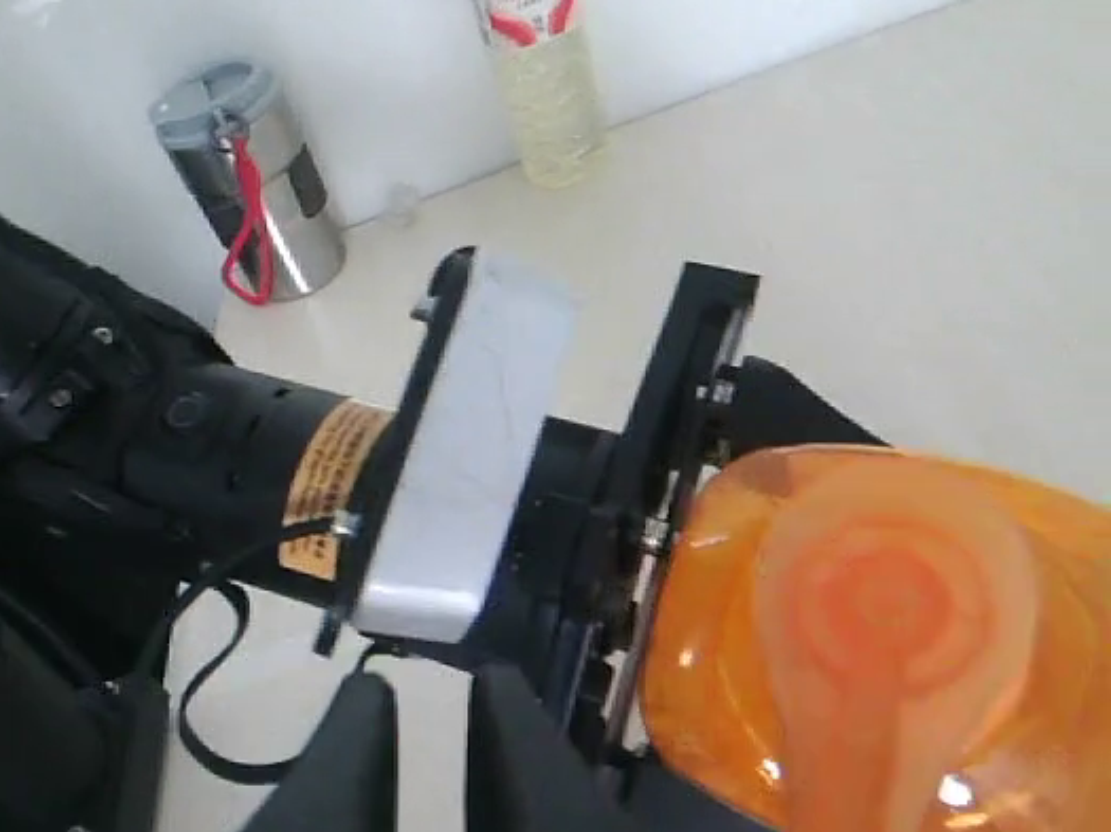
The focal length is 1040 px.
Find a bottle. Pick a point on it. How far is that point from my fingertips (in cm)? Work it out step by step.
Where the fingertips would meet: pixel (426, 743), depth ≈ 12.0 cm
Bottle: pixel (534, 37), depth ≈ 63.2 cm
Forward = object depth - fingertip depth = 63.2 - 12.0 = 51.2 cm
Right of the fingertips ≈ 6.3 cm
Down from the fingertips ≈ -29.0 cm
Straight-line distance = √(forward² + right² + down²) = √(51.2² + 6.3² + (-29.0)²) = 59.2 cm
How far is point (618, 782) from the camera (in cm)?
23.9
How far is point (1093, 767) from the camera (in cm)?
17.9
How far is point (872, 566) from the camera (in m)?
0.115
